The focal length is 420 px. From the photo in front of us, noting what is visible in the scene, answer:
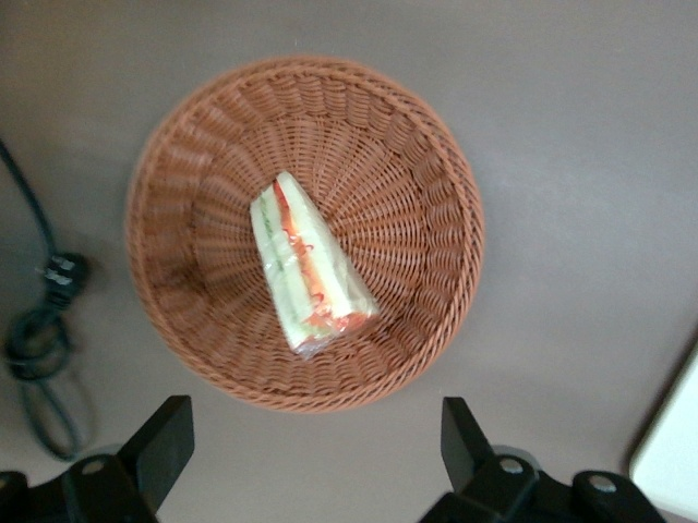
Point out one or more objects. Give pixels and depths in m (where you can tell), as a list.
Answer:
- round reddish-brown basket (436, 163): 0.335 m
- black cable (38, 349)
- sandwich (305, 267): 0.296 m

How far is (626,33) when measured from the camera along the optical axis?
0.352 metres

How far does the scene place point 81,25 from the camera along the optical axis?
367 mm

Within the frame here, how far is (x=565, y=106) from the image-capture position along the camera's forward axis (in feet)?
1.197

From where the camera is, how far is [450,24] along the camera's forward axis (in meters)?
0.356

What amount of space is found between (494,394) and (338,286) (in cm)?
23.2

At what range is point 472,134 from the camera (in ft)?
1.222

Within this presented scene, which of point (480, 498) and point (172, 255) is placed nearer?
point (480, 498)

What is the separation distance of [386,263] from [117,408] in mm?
319

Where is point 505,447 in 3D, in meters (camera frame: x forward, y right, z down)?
(0.429, 0.157, 0.184)

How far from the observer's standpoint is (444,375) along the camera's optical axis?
1.367 ft

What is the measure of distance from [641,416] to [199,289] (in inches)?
17.72

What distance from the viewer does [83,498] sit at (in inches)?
3.62

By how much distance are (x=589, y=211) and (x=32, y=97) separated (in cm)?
51.4

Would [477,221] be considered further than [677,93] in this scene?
No

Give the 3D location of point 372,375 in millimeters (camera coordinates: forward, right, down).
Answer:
(371, 18, 95)

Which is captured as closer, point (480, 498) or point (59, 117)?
point (480, 498)

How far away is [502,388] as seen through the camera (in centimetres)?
41.7
